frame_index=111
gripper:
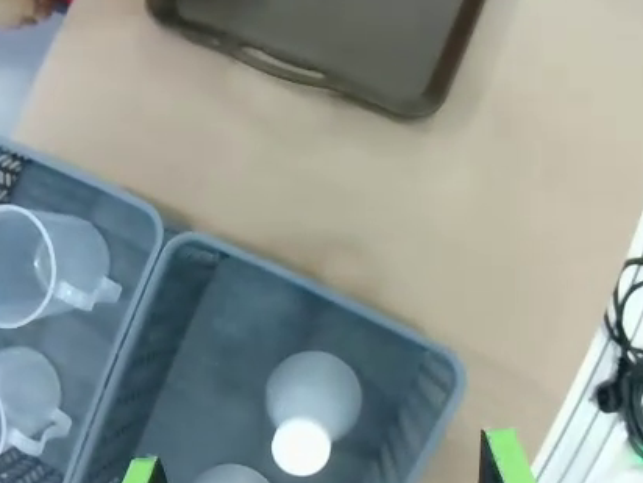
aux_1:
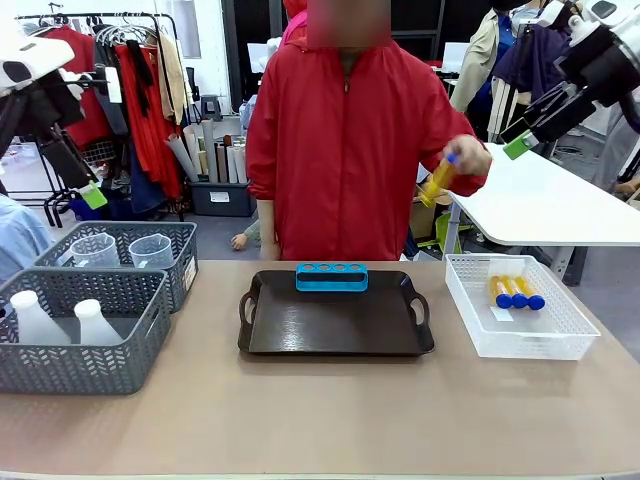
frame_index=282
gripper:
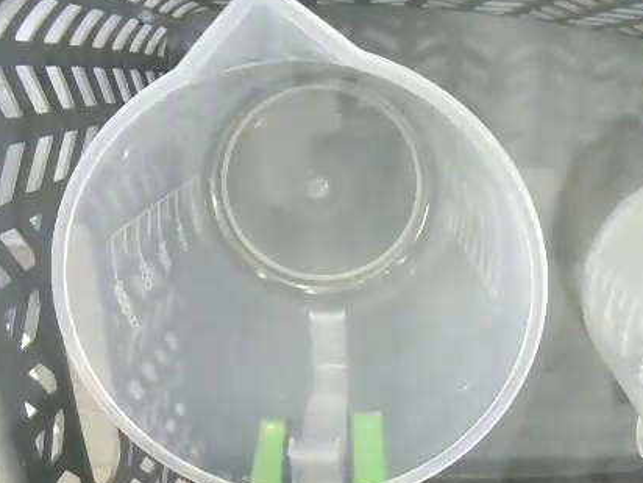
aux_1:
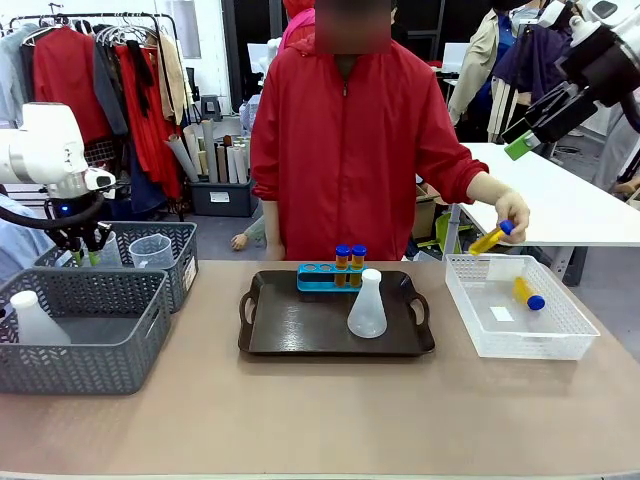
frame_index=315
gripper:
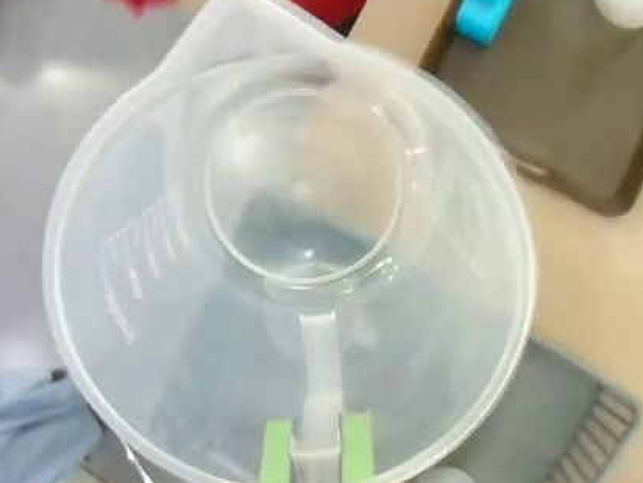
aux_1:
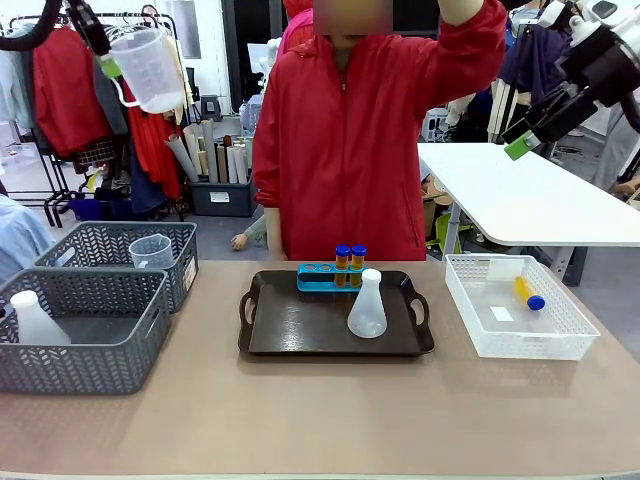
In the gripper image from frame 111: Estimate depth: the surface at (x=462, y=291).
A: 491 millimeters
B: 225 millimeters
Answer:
A: 491 millimeters
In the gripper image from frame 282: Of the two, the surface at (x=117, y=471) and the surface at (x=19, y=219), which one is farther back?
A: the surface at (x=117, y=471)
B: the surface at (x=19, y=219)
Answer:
A: the surface at (x=117, y=471)
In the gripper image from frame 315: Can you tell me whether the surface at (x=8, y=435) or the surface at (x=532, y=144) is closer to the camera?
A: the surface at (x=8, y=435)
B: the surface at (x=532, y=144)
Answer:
B: the surface at (x=532, y=144)
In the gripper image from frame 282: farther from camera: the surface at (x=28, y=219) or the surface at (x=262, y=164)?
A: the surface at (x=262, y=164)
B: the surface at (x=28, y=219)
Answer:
A: the surface at (x=262, y=164)
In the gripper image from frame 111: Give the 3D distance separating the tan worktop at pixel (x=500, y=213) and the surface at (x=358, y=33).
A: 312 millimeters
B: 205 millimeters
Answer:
B: 205 millimeters
